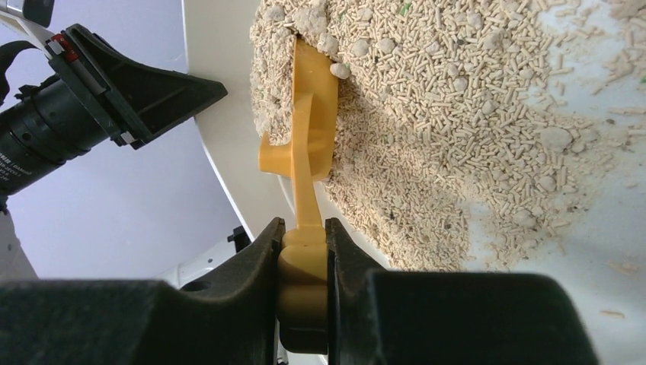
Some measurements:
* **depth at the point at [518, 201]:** 15.0 centimetres
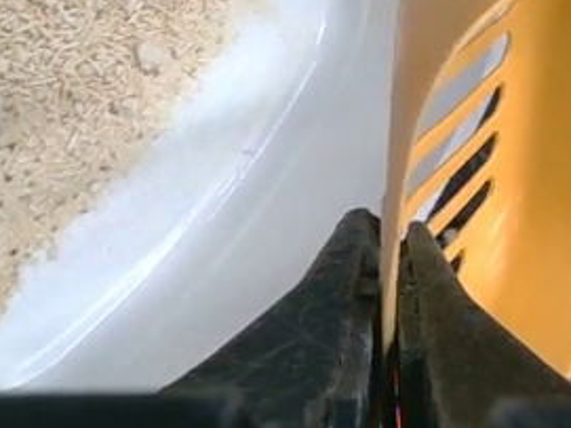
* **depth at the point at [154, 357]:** 35.1 centimetres
